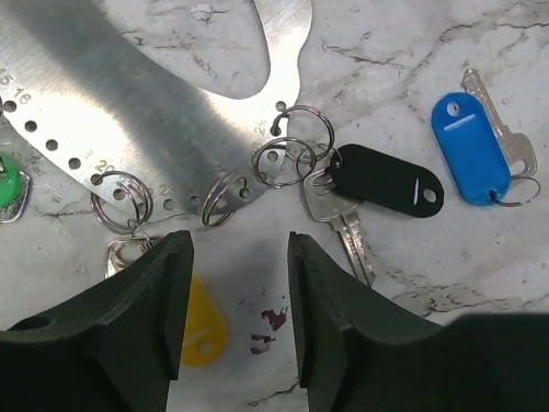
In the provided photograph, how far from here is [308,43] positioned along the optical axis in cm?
16.7

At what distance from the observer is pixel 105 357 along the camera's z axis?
0.074 meters

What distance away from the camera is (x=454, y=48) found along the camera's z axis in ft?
0.583

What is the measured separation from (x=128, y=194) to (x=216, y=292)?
50 mm

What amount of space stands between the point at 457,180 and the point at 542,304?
7.0 cm

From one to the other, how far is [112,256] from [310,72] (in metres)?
0.104

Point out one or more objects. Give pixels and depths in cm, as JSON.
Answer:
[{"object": "yellow-tagged key", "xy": [202, 320], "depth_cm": 16.5}, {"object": "blue-tagged key", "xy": [469, 145], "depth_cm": 17.8}, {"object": "flat silvery metal plate", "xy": [70, 64], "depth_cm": 15.2}, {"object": "black-tagged key", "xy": [386, 179], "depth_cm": 17.1}]

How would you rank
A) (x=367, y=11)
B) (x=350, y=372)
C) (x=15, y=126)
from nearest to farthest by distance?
(x=350, y=372) < (x=15, y=126) < (x=367, y=11)

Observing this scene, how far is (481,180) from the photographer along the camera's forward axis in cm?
17.9

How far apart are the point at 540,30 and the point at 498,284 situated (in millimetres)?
111

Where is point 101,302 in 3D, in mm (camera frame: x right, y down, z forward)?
(-35, 20, 86)

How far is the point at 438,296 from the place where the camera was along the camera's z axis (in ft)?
0.607

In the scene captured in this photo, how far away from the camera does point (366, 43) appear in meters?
0.171

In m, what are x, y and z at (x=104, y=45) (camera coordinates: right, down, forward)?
(-0.063, -0.059, 0.154)

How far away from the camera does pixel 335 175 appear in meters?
0.168

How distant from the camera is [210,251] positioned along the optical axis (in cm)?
16.7

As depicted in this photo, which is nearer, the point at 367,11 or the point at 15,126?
the point at 15,126

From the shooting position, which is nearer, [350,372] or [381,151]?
[350,372]
